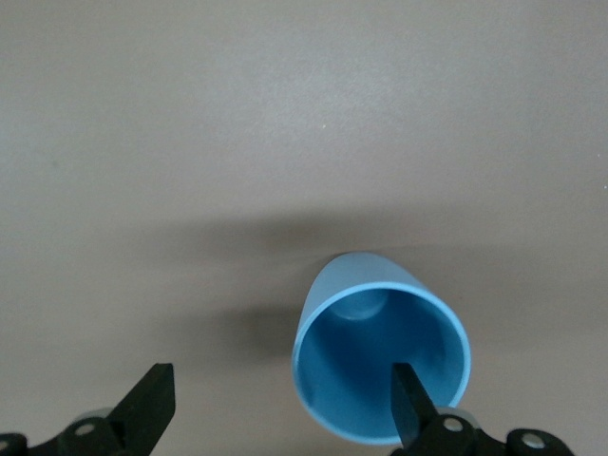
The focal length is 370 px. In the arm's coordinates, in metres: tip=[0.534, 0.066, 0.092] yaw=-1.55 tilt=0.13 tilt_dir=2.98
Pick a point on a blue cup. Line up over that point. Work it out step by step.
Blue cup: at (370, 317)
Spot straight below the gripper: (295, 290)
Gap right in the image ≈ 0.054 m
Gap up in the image ≈ -0.021 m
Image right, in the arm's axes = (cos(yaw), sin(yaw)) = (cos(-1.55), sin(-1.55)) = (0.021, -1.000)
Image up, in the arm's axes = (-sin(yaw), cos(yaw)) = (1.000, 0.021)
Move = gap right · image right + gap up · image up = 0.054 · (0.021, -1.000) + (-0.021) · (1.000, 0.021) = (-0.020, -0.054) m
Goal = tip + move = (0.534, 0.066) + (-0.020, -0.054) = (0.514, 0.012) m
Length of the move = √((-0.020)² + (-0.054)²) = 0.058 m
Lined up before the move (within 0.02 m)? 0.058 ≥ 0.02, so no
